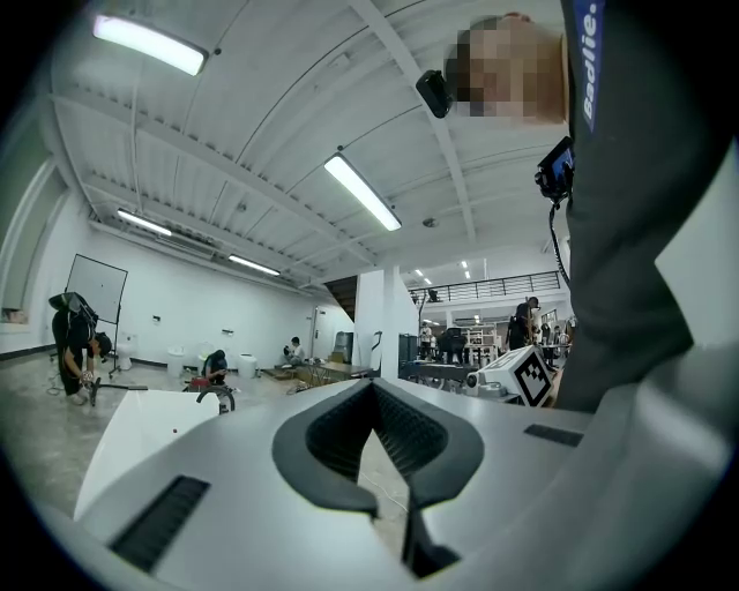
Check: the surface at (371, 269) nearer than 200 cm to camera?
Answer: No.
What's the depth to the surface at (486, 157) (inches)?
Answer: 53.2 in.
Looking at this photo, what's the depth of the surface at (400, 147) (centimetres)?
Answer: 142.2 cm.
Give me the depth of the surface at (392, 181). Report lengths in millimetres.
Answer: 1869 mm.
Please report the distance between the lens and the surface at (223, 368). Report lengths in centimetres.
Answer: 256.4 cm.
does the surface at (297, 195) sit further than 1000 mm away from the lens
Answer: Yes.
